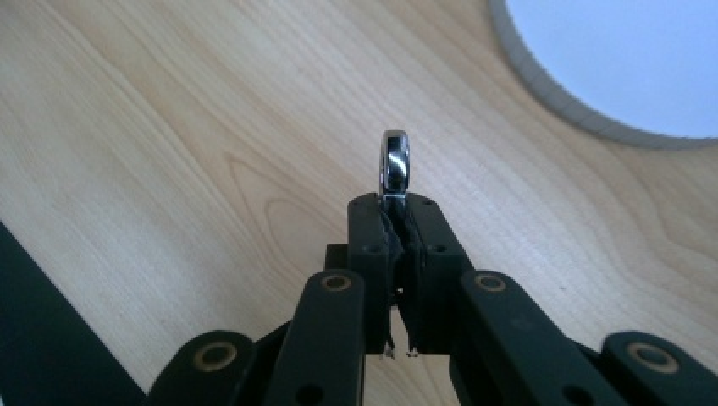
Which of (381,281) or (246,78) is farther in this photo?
(246,78)

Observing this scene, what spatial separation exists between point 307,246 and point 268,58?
0.10 m

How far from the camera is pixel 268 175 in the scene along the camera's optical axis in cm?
17.8

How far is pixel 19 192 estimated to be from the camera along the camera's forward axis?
0.18 metres

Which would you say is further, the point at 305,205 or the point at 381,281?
the point at 305,205

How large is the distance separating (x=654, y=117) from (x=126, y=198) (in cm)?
25.0

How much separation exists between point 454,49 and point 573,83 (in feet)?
0.19

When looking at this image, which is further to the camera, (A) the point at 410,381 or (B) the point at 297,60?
(B) the point at 297,60

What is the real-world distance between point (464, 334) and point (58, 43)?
0.24 metres

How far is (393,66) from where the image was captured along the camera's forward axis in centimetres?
18.4

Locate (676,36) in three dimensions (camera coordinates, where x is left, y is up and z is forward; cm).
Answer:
(-15.0, 7.9, 17.3)

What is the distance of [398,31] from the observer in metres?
0.19

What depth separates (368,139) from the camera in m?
0.18

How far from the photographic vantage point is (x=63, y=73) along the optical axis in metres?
0.19

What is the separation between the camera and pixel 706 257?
17.1cm

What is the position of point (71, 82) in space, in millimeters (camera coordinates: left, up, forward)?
(146, 62, 186)

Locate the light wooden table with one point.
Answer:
(170, 153)

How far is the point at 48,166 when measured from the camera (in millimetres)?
180
